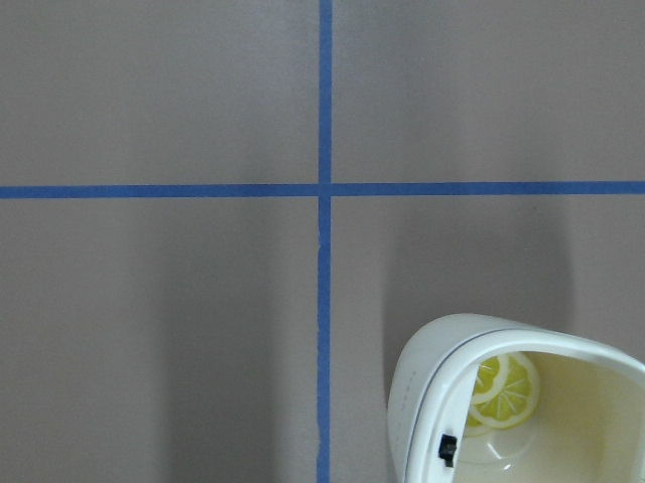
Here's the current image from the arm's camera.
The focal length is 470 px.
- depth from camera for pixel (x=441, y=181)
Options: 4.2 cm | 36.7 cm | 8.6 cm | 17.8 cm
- 36.7 cm
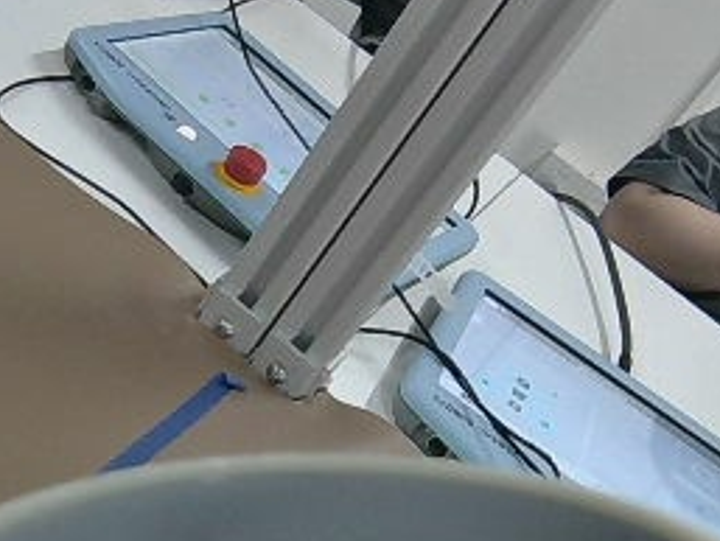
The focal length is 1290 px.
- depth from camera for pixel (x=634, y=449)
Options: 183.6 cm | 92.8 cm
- 92.8 cm
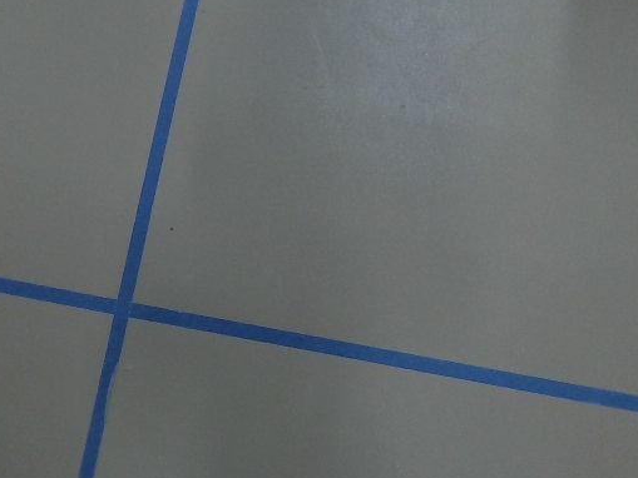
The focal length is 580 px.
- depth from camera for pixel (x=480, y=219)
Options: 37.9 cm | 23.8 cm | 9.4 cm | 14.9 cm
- 37.9 cm
